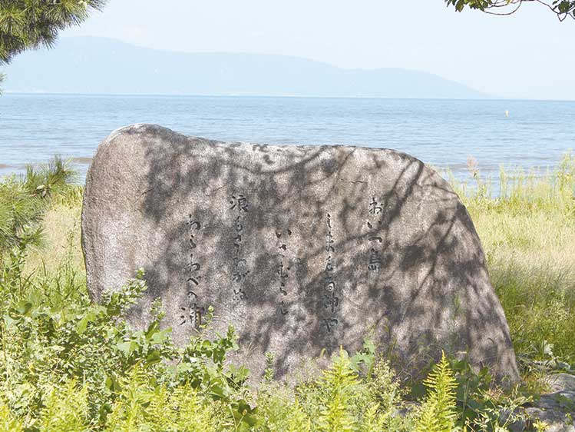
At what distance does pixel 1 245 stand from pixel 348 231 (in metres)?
3.07

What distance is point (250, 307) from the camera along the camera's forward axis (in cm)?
919

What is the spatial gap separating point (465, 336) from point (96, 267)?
101 inches

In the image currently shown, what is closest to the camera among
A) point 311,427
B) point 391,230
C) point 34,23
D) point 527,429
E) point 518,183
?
point 311,427

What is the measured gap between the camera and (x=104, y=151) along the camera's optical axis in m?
8.98

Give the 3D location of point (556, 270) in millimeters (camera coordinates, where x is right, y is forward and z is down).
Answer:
(2678, 13882, 547)

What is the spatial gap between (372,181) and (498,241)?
761cm

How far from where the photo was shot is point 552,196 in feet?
71.1

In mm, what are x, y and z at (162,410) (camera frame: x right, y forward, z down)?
(-465, 5172, 723)

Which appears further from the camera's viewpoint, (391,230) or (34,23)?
(34,23)

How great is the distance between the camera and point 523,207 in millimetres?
21358

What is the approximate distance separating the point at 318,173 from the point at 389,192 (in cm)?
52

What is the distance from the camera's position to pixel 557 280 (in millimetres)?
13304

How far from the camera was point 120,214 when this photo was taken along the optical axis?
29.2 ft

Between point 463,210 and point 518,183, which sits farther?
point 518,183

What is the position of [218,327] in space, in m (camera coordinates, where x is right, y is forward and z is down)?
(-0.45, 9.07, 0.72)

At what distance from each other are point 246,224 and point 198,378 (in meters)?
2.50

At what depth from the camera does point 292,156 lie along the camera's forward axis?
370 inches

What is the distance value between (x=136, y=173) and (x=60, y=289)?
1623 mm

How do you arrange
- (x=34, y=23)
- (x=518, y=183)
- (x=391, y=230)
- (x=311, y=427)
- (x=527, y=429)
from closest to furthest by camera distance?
(x=311, y=427) → (x=527, y=429) → (x=391, y=230) → (x=34, y=23) → (x=518, y=183)

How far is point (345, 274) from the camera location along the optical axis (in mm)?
9359

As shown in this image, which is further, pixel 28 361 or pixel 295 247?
pixel 295 247

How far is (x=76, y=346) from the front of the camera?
21.9 feet
